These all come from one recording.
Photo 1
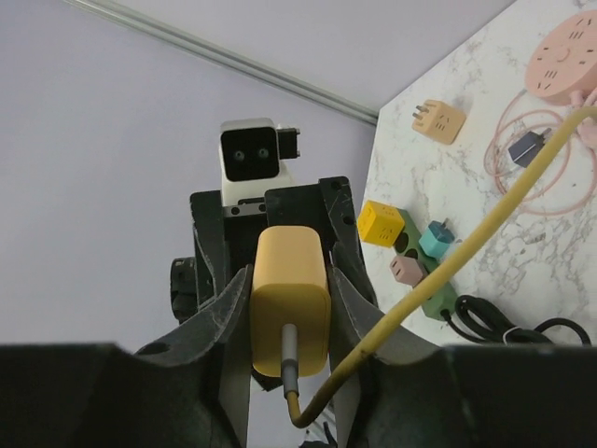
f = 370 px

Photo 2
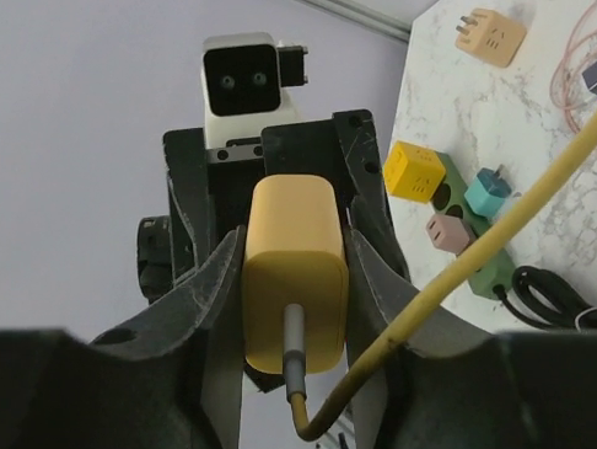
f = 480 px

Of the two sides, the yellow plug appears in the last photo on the right.
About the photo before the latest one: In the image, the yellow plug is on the right.
